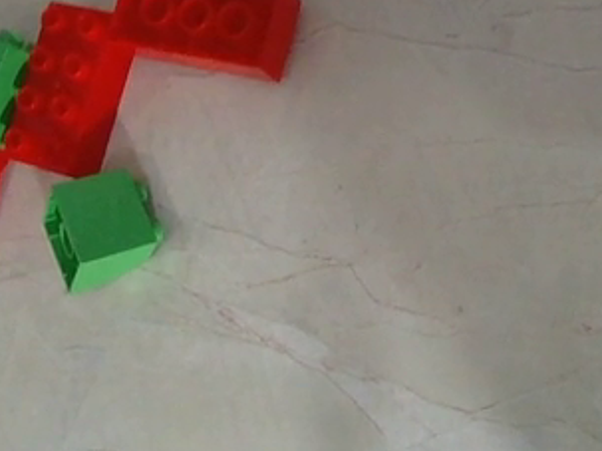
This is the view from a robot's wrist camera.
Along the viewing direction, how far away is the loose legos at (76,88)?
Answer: 0.289 meters.
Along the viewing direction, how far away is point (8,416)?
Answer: 0.308 meters.
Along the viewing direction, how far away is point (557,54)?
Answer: 0.251 meters.
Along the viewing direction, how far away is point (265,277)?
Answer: 0.278 meters.
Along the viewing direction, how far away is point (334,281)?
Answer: 0.269 meters.
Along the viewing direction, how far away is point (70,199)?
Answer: 0.274 meters.
